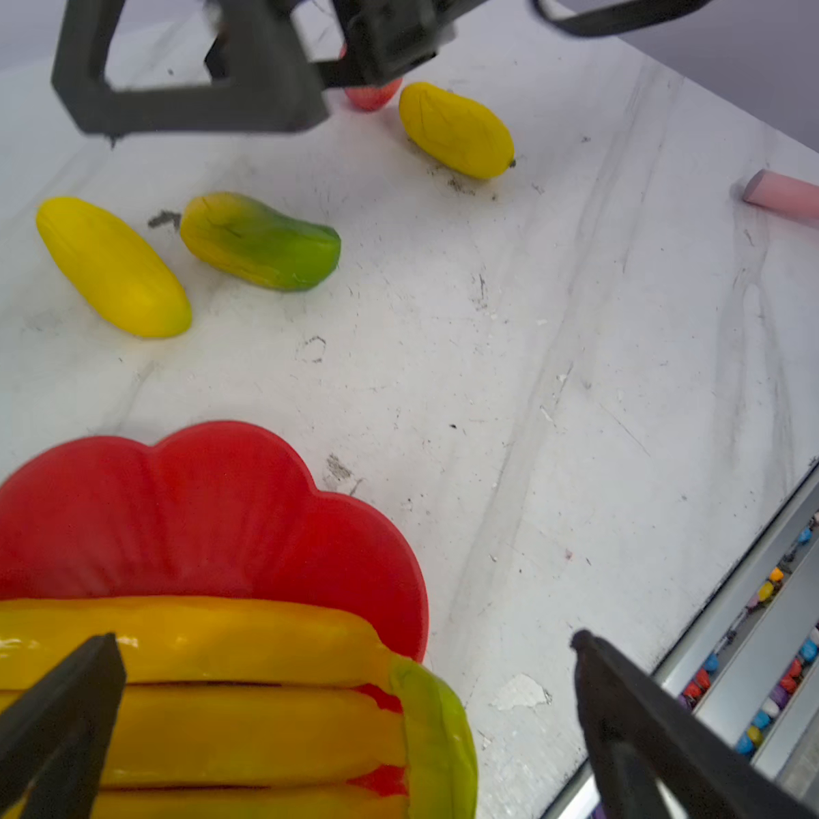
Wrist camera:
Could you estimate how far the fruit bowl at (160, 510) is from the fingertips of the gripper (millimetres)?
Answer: 181
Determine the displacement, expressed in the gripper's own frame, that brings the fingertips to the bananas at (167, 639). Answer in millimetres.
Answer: left by 79 / down by 88 / forward by 77
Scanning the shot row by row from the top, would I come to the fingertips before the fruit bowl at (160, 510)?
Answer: no
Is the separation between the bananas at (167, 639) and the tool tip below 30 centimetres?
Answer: yes
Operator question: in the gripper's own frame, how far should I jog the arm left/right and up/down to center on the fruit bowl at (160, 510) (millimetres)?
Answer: left by 99 / down by 69
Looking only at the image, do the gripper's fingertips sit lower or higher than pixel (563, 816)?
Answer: higher
